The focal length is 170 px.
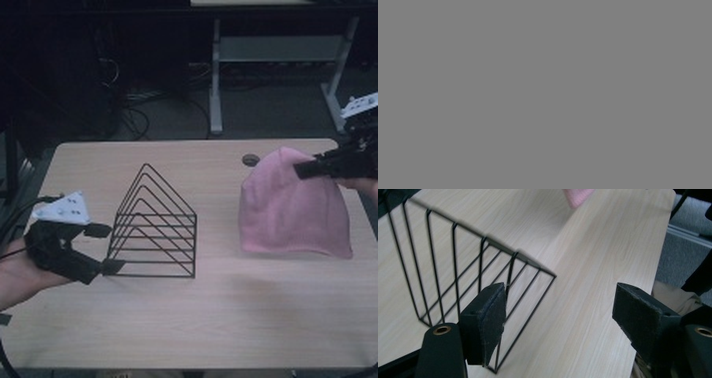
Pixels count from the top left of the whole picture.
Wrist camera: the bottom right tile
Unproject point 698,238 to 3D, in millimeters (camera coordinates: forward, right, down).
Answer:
(1317, 1188, -353)

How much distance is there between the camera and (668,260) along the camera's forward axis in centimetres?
121.6

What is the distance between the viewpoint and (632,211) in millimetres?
422

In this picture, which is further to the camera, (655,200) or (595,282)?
(655,200)

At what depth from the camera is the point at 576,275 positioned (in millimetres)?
333

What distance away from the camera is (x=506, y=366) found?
25.8cm

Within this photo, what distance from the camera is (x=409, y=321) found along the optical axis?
0.288m

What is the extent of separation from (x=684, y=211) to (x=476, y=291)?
1851mm

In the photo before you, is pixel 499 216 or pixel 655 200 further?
pixel 655 200

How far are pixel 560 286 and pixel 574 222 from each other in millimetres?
172

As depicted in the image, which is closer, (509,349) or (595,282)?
(509,349)

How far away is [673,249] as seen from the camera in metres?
1.264

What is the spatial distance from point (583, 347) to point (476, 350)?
23.5cm

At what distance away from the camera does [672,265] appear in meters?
1.198

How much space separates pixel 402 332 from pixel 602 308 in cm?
33.9

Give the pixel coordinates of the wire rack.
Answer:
[468, 277]

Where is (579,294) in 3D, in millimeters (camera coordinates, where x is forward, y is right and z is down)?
(316, 64, 19)

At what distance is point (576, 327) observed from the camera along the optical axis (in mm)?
288
